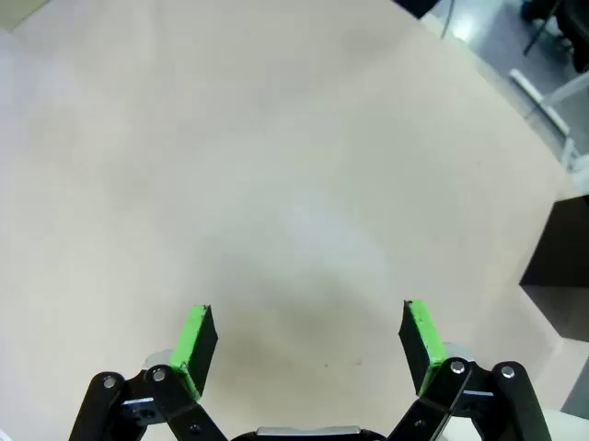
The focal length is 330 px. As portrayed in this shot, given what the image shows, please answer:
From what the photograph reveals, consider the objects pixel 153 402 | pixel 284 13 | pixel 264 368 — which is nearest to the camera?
pixel 153 402

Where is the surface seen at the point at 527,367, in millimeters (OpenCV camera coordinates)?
(248, 148, 273)

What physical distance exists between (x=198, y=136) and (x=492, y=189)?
27.1 cm

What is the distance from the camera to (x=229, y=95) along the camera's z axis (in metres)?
0.255

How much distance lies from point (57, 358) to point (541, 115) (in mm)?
2034

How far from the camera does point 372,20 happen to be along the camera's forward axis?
0.282 m

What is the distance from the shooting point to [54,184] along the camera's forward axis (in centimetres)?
22.8

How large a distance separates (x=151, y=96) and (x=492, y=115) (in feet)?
1.075

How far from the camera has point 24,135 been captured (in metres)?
0.225

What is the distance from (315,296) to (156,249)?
0.124m

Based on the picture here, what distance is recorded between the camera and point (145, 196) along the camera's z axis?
0.239m

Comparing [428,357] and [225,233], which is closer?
[428,357]

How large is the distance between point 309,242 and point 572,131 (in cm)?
194.3

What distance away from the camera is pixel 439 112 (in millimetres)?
282

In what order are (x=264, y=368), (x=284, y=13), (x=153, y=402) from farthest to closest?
(x=284, y=13)
(x=264, y=368)
(x=153, y=402)

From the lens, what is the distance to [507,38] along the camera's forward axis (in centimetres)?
144.9

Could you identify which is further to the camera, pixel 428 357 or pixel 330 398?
pixel 330 398

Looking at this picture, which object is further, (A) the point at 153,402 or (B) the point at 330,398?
(B) the point at 330,398

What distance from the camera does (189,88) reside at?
251 millimetres

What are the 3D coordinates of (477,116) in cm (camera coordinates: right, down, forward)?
(18.3, -11.3, 28.9)

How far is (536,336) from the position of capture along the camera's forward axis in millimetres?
278

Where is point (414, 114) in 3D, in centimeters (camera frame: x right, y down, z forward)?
(10.8, -10.3, 27.7)

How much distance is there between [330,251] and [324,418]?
0.452ft
